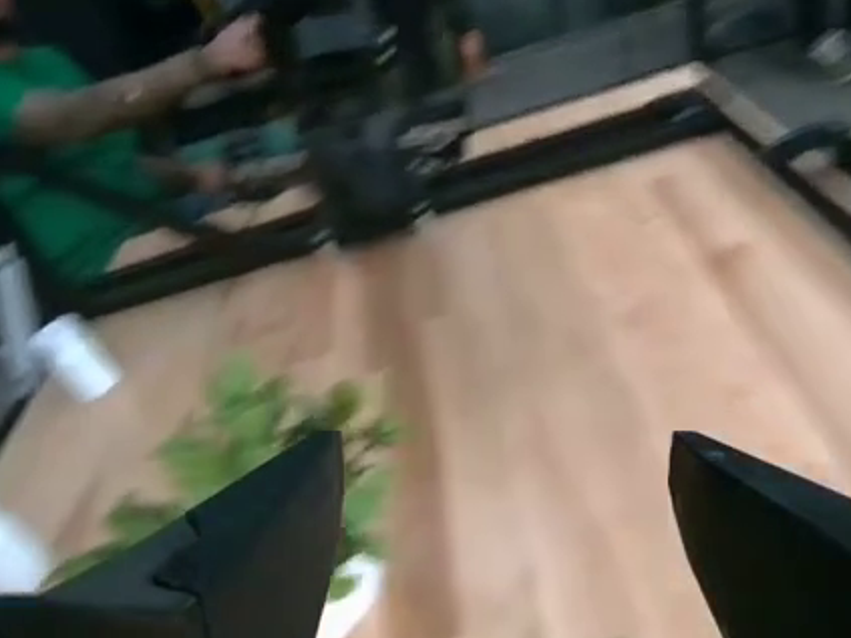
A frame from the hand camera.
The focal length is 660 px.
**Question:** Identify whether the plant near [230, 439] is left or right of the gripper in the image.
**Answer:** From what I can see, left.

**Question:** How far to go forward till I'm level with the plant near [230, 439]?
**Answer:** 136 mm forward.

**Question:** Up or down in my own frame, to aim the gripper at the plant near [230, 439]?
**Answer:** Move the gripper down.

